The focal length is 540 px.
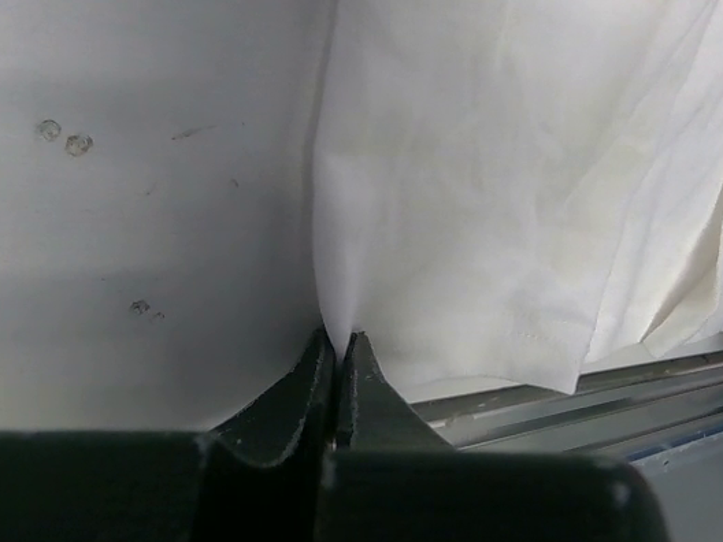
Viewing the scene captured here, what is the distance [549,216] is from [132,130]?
11.7 cm

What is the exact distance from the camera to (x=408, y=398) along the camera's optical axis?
7.16 inches

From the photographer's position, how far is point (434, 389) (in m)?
0.187

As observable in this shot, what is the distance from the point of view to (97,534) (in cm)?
3.0

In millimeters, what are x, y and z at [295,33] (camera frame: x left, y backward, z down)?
(13, -104, -46)

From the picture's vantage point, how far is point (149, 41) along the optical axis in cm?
9.4

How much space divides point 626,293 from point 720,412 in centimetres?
19.6

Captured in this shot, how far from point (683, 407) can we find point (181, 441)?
33.5cm

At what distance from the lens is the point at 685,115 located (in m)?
0.167

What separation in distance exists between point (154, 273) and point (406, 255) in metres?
0.063

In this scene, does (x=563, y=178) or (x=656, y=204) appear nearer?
(x=563, y=178)

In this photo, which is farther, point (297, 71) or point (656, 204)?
point (656, 204)

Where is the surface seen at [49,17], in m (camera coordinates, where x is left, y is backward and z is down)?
(0.050, -0.087, -0.041)

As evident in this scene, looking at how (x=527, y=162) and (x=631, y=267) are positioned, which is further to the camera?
(x=631, y=267)

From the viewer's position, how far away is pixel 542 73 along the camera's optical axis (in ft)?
0.437

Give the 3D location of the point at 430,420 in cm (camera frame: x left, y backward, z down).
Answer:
(-2.5, -19.4, 5.4)

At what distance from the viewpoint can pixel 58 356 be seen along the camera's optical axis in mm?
118

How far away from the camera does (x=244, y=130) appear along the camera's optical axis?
0.110 metres

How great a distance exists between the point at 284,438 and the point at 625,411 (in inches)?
9.58

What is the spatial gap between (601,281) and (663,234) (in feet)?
0.123

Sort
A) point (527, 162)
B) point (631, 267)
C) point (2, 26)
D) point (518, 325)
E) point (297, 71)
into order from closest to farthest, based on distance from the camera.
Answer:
1. point (2, 26)
2. point (297, 71)
3. point (527, 162)
4. point (518, 325)
5. point (631, 267)

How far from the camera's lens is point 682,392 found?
11.30 inches

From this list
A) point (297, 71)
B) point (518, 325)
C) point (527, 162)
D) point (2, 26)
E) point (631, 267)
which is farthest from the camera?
point (631, 267)
